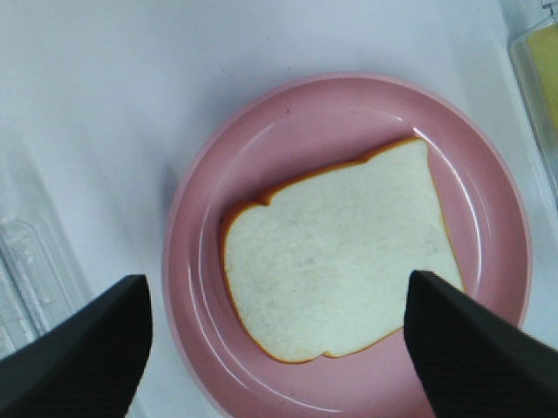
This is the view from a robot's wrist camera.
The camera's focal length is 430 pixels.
Work out whether the spot at pixel (485, 74) or the spot at pixel (309, 319) is the more distant one.
=> the spot at pixel (485, 74)
Estimate depth: the spot at pixel (554, 314). Give it in cm.
=> ~29.5 centimeters
I'd like the distance from the camera to the spot at pixel (301, 148). Give it in cm.
=> ~25.4 centimeters
Distance of the spot at pixel (427, 252) from the lens (cm)?
=> ~24.4 centimeters
Please report the distance between the lens and the spot at pixel (74, 233). Give it in cm.
=> ~23.8 centimeters
Could you estimate how far the spot at pixel (145, 342) is from the camera (cm)?
=> ~11.4 centimeters
What's the distance between the spot at pixel (301, 148) and the spot at pixel (74, 233) (cm)?
=> ~13.6 centimeters
